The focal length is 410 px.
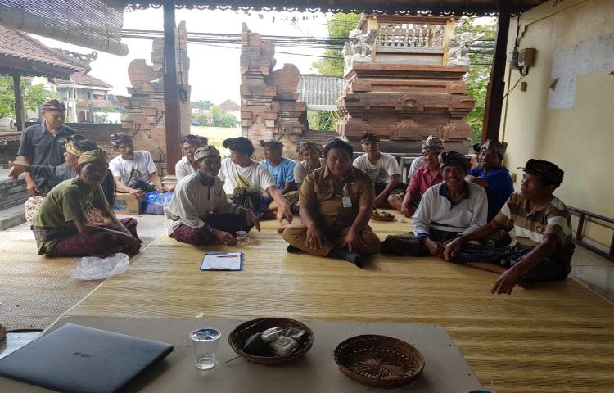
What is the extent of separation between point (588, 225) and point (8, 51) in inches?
342

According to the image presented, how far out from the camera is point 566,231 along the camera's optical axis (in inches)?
112

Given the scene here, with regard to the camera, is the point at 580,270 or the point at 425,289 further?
the point at 580,270

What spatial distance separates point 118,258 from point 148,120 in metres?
5.25

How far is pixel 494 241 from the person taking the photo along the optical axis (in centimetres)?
351

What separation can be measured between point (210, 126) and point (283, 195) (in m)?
19.6

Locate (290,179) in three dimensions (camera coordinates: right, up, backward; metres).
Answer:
(-0.22, 0.22, -5.32)

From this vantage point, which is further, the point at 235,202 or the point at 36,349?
the point at 235,202

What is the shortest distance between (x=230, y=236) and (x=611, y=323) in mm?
2928

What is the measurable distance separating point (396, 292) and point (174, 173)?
443cm

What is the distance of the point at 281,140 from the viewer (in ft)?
26.1

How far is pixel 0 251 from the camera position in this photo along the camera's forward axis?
3.67m

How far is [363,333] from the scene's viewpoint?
167 centimetres

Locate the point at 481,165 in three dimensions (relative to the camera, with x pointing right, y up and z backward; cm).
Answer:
(196, 34, -459)

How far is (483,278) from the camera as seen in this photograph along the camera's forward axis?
3156 millimetres

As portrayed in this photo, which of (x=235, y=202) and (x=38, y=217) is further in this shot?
(x=235, y=202)

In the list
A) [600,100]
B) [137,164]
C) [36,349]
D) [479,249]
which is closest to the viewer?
[36,349]

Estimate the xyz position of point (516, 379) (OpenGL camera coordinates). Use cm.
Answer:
(100, -87, -194)

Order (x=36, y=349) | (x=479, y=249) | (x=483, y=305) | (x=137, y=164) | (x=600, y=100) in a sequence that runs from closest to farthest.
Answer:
(x=36, y=349), (x=483, y=305), (x=479, y=249), (x=600, y=100), (x=137, y=164)

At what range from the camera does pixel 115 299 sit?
2664 mm

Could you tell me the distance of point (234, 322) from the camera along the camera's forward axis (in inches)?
68.2

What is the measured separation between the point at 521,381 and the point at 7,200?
7.19 m

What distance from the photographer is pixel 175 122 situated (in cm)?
602
